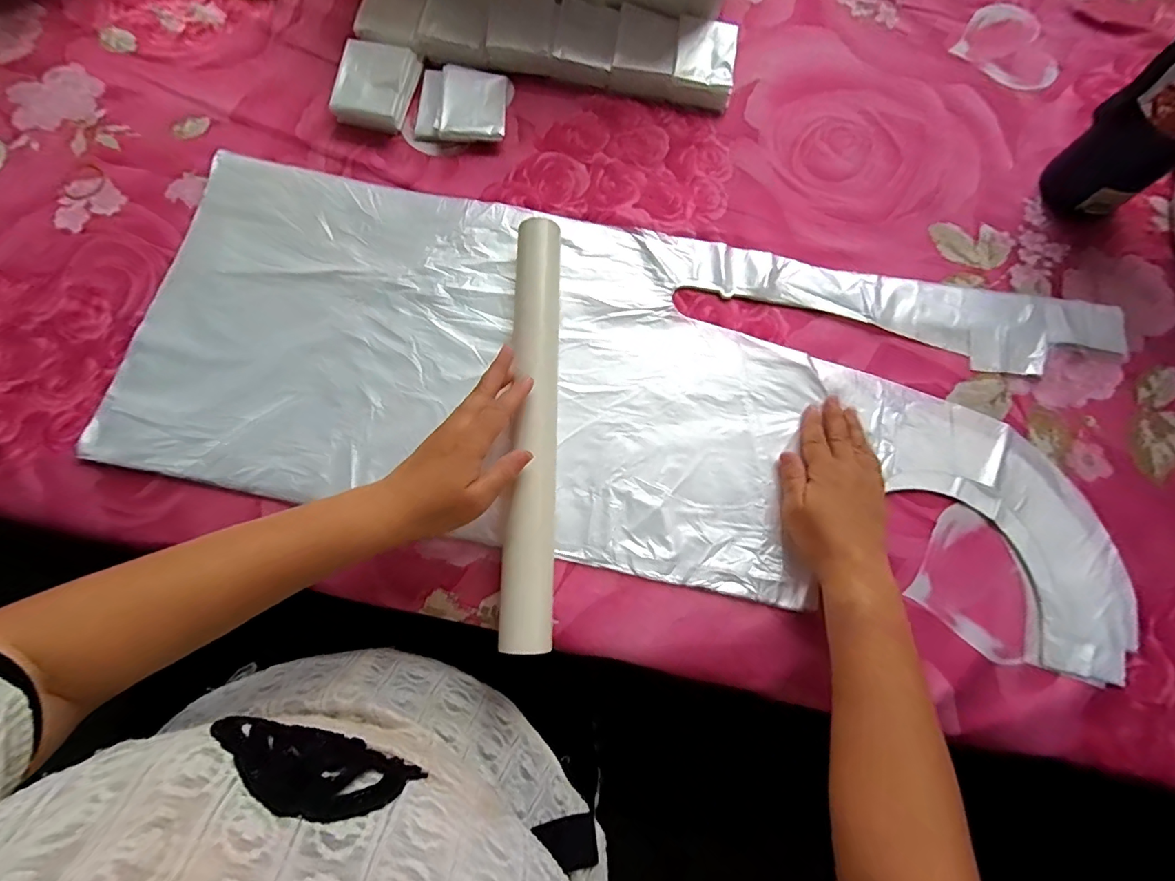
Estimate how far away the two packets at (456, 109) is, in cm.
50.9
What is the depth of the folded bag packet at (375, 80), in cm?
49.8
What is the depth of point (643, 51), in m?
0.520
